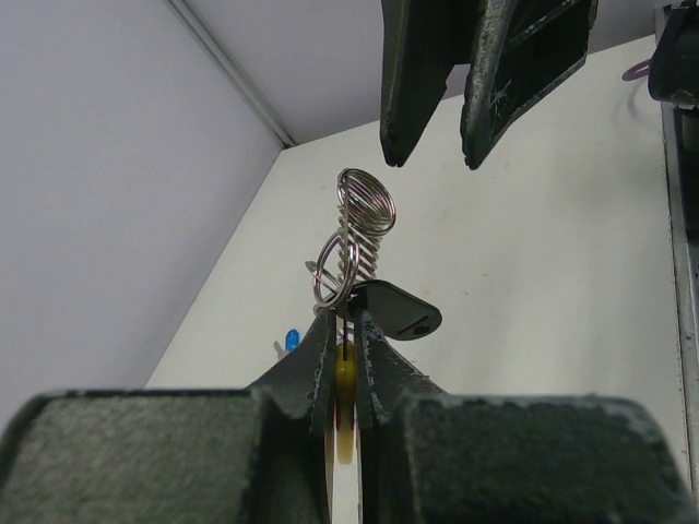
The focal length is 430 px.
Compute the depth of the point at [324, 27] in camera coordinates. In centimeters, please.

76.2 centimeters.

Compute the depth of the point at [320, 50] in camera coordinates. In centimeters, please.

80.3 centimeters.

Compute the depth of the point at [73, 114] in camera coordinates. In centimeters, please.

65.5 centimeters.

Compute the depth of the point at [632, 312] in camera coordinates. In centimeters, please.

36.2 centimeters.

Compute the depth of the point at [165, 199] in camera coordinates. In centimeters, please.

76.8 centimeters.

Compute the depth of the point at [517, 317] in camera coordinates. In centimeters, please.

41.8 centimeters.

